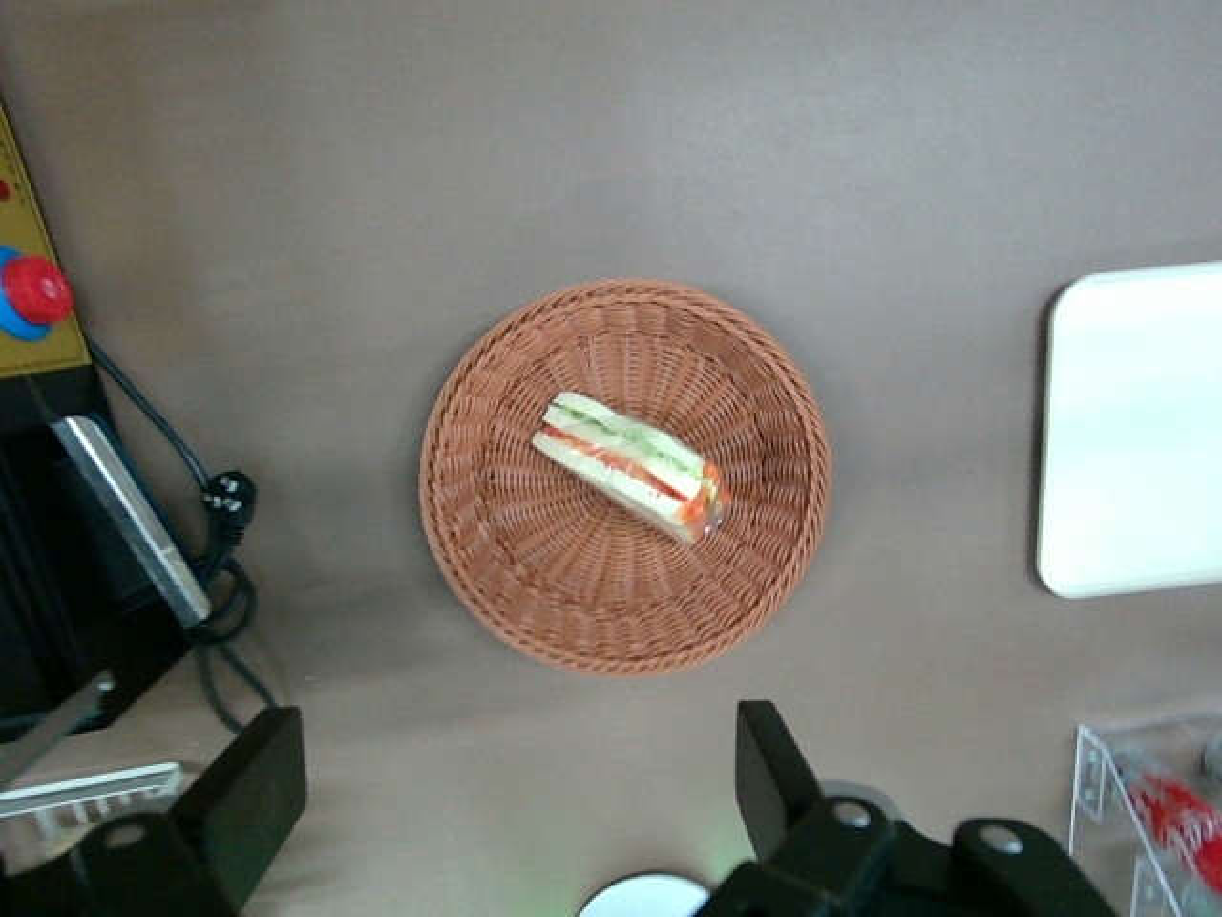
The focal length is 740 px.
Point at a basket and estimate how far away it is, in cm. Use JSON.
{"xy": [625, 478], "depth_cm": 48.4}
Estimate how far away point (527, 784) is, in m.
0.647
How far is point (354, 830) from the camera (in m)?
0.647
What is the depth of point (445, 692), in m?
0.621
